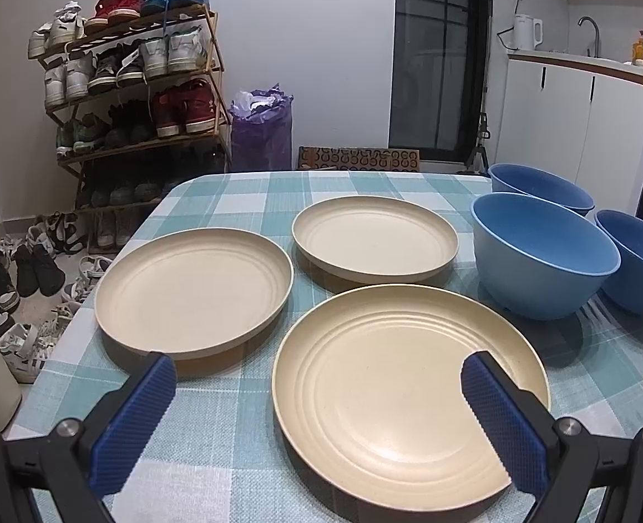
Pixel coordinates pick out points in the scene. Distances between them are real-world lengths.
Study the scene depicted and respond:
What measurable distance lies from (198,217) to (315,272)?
8.67 inches

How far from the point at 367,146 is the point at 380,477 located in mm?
1309

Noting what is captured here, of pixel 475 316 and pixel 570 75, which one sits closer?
pixel 475 316

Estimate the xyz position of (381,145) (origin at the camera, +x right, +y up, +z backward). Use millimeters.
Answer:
(246, 473, -1326)

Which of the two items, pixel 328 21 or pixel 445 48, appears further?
pixel 445 48

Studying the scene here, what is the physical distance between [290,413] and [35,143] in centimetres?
180.8

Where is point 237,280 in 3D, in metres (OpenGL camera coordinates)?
(-0.085, -0.019, -0.339)

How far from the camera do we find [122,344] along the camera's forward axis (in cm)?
22.4

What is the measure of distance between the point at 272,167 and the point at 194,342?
866 millimetres

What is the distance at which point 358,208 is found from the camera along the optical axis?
0.47m

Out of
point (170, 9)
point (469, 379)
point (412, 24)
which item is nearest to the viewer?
point (469, 379)

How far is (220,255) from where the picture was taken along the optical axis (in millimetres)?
372

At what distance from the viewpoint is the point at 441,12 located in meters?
1.52

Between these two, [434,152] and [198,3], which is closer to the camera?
[198,3]

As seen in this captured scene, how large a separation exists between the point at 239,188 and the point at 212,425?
17.35 inches

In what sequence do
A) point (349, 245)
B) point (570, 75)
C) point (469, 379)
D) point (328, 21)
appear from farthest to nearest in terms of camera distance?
1. point (570, 75)
2. point (328, 21)
3. point (349, 245)
4. point (469, 379)

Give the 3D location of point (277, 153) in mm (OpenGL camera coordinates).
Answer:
(-145, 351, -1066)

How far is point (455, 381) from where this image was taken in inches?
9.13

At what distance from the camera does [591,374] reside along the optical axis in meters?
0.23

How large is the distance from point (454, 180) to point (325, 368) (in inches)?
21.04

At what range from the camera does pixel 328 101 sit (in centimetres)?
121.1

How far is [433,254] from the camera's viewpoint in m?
0.39

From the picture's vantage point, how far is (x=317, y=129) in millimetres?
1268
